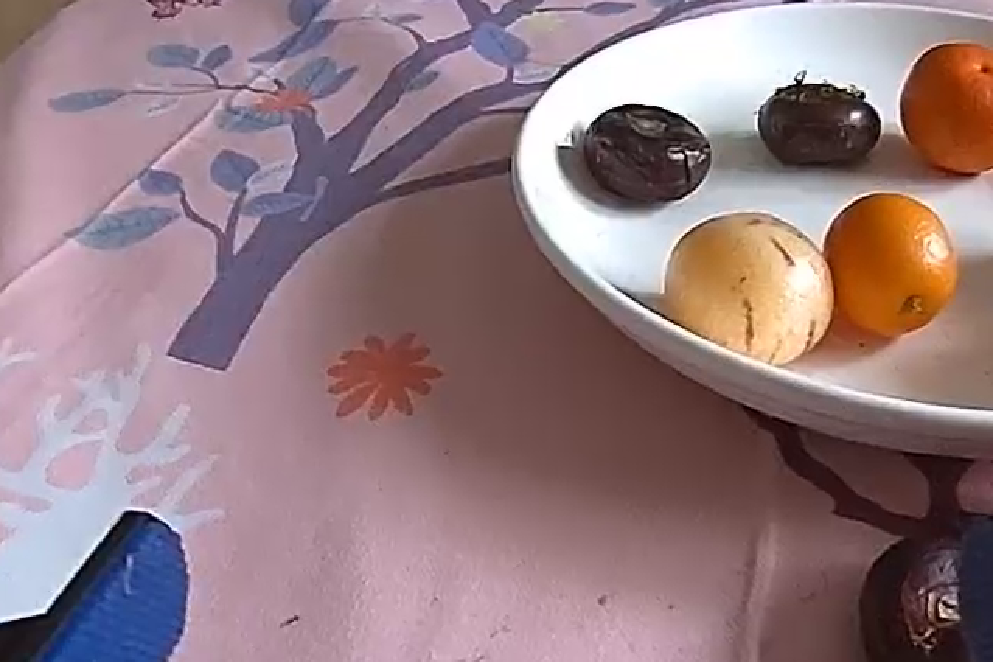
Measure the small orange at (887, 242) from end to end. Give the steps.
Actual size ≈ 3.6 cm
Edges: (877, 192), (905, 332)
Size in the image = √((905 − 877)² + (332 − 192)²) = 143 px
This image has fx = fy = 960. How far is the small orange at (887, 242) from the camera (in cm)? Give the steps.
Distance = focal length × actual size ÷ size in the image = 960 × 3.6 ÷ 143 = 24.2 cm
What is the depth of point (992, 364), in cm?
23.5
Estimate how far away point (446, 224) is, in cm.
31.7
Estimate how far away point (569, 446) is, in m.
0.233
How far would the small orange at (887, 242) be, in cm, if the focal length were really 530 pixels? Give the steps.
Distance = focal length × actual size ÷ size in the image = 530 × 3.6 ÷ 143 = 13.3 cm
